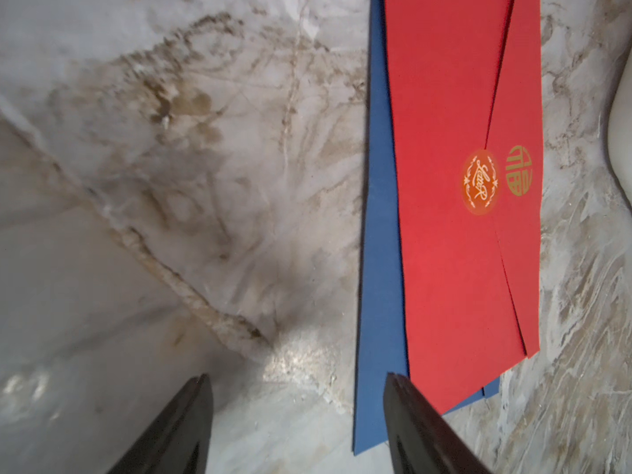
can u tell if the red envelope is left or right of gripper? right
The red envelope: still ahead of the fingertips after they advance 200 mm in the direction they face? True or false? false
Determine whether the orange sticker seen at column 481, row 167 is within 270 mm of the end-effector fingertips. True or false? true
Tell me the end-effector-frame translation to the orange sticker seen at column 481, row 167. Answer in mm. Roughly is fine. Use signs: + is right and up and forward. [+95, +42, +87]
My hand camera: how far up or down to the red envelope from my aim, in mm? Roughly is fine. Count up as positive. +107
